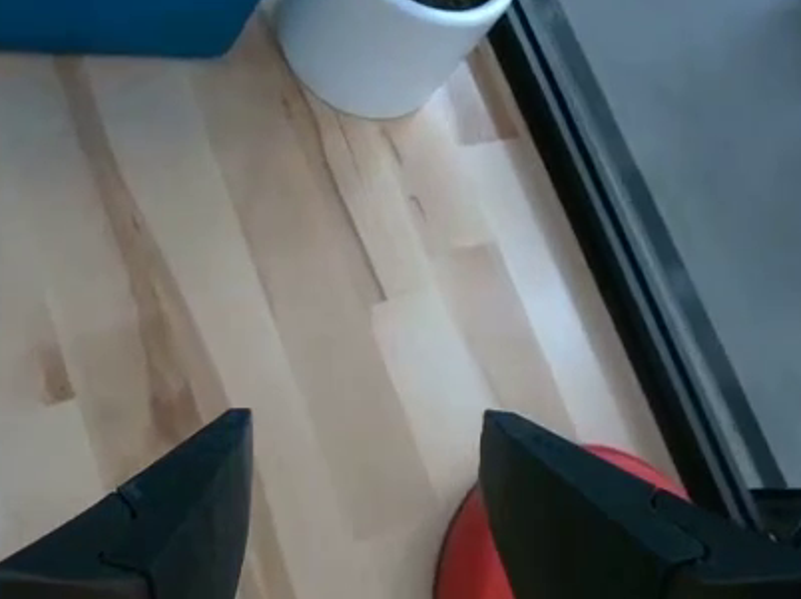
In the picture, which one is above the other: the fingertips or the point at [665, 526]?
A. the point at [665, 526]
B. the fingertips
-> B
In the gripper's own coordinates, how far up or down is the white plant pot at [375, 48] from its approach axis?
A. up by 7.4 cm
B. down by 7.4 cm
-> A
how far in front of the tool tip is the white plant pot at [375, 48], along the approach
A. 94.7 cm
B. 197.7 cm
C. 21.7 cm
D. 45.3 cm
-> C
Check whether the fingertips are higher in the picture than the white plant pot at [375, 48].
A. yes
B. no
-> B
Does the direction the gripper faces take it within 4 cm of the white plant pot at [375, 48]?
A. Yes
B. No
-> B
